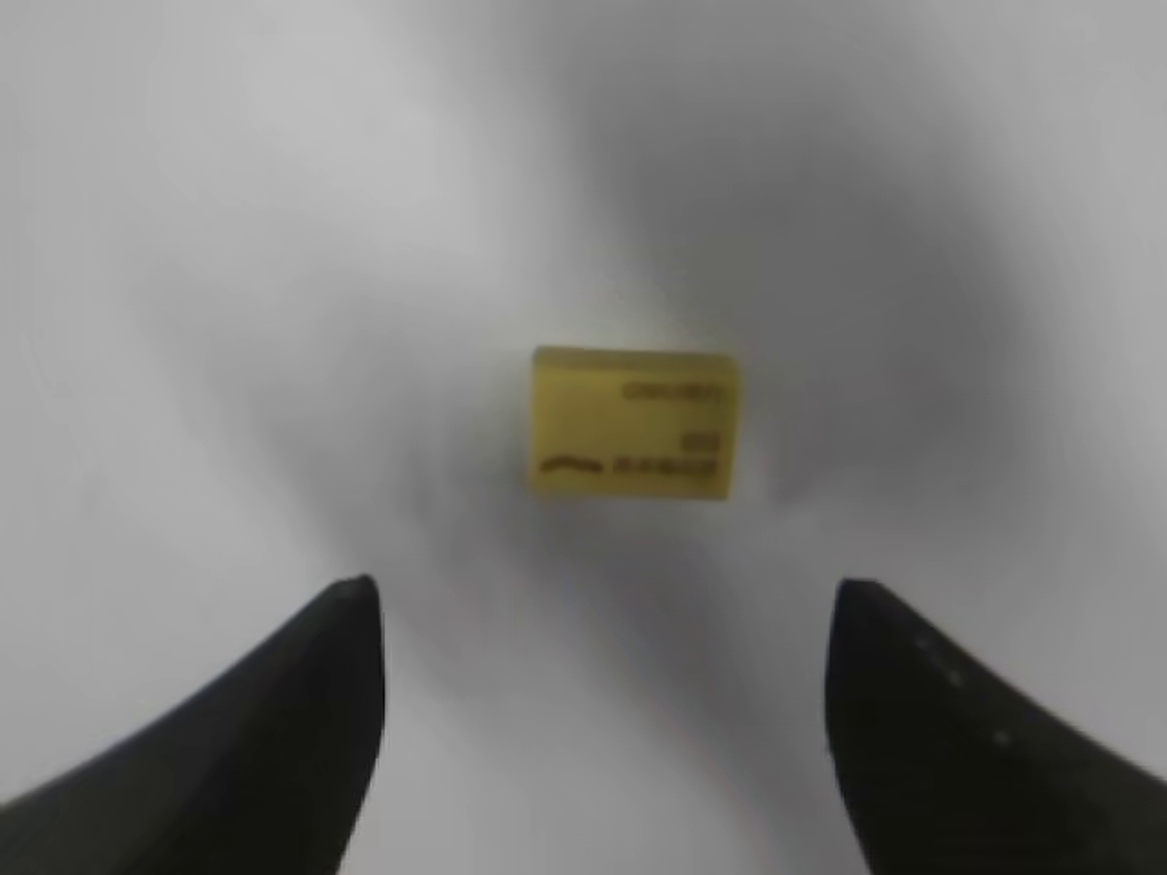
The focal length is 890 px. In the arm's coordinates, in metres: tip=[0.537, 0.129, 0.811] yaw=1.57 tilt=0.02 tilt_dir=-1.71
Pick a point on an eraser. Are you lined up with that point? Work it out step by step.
Eraser: pixel (626, 423)
Going straight down, the gripper lands at: (604, 529)
Gap right in the image: about 0.003 m
Gap up in the image: about 0.024 m
Image right, in the arm's axes = (cos(yaw), sin(yaw)) = (cos(1.57), sin(1.57)) = (0.001, 1.000)
Image up, in the arm's axes = (-sin(yaw), cos(yaw)) = (-1.000, 0.001)
Move = gap right * image right + gap up * image up = 0.003 * (0.001, 1.000) + 0.024 * (-1.000, 0.001) = (-0.024, 0.003) m
Target = tip + move = (0.537, 0.129) + (-0.024, 0.003) = (0.513, 0.132) m
Distance to move = sqrt((-0.024)^2 + 0.003^2) = 0.024 m
Lined up (within 0.02 m)? 0.024 >= 0.02, so no
